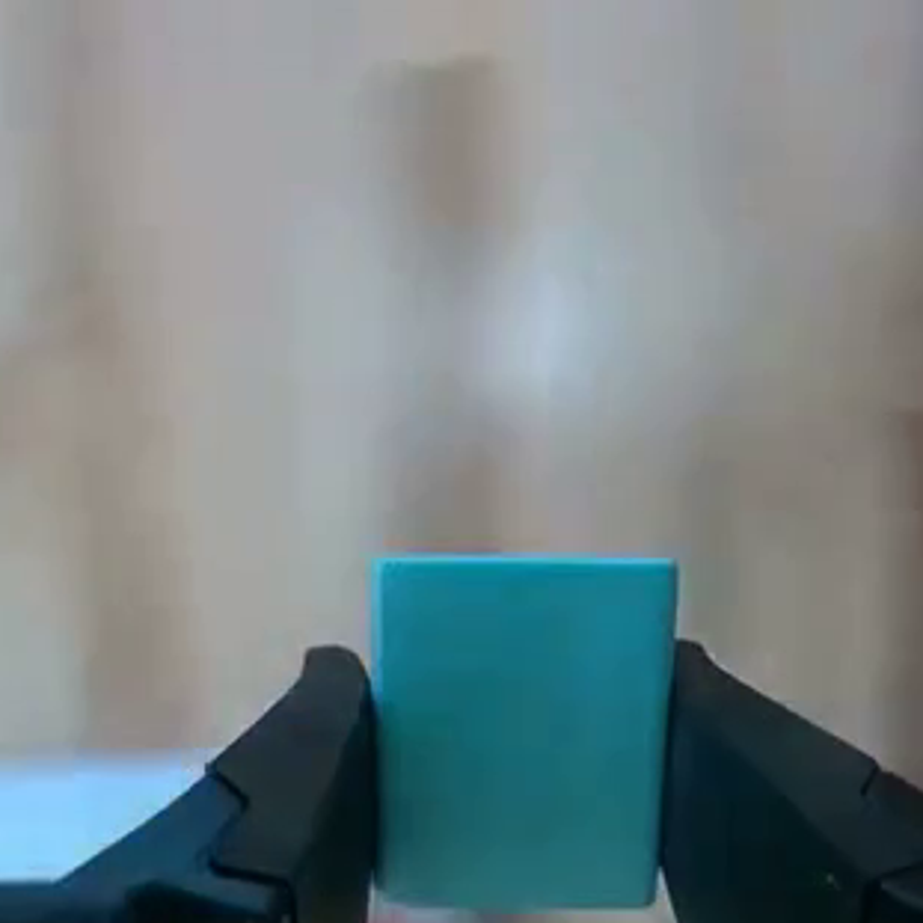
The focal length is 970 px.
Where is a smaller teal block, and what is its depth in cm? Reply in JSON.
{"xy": [520, 639], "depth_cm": 9.0}
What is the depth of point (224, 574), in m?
0.272
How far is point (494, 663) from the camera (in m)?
0.090
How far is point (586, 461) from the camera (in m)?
0.243
